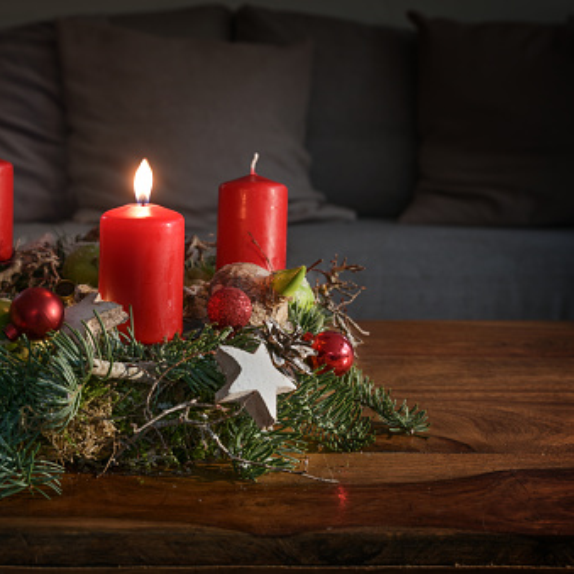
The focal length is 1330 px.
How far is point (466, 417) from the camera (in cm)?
110.1
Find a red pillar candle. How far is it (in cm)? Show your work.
Pixel: (144, 263)
Edge pixels: (141, 163), (153, 342)
Span in pixels = sqrt((153 - 141)^2 + (342 - 163)^2) = 179 px
Physical span ≈ 13.8 cm
Distance from the camera = focal length * physical span / span in pixels = 1330 * 13.8 / 179 = 102.5 cm
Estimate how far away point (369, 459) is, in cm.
100.1
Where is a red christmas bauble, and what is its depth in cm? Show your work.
Pixel: (34, 314)
Edge pixels: (4, 331), (61, 300)
Span in pixels = sqrt((61 - 4)^2 + (331 - 300)^2) = 65 px
Physical span ≈ 4.8 cm
Distance from the camera = focal length * physical span / span in pixels = 1330 * 4.8 / 65 = 98.2 cm
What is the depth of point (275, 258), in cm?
116.4
